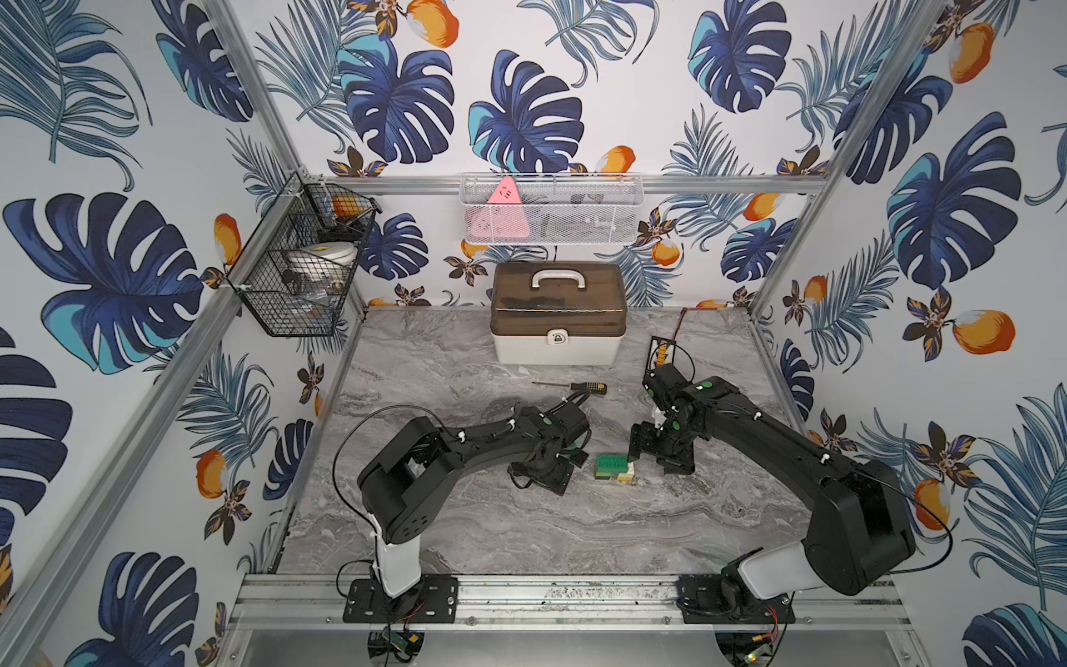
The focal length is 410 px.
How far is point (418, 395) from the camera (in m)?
1.049
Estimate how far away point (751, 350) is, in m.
1.137
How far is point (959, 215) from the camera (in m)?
0.661
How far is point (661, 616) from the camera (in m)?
0.751
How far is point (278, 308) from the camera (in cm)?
83.1
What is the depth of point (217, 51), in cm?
72.1
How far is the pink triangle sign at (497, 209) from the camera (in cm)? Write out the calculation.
Opposite edges: (497, 180), (497, 238)
Real size ≈ 12.2 cm
Apparent size = 238 - 180 = 58 px
Depth = focal length × real size / apparent size = 410 × 12.2 / 58 = 86.2 cm
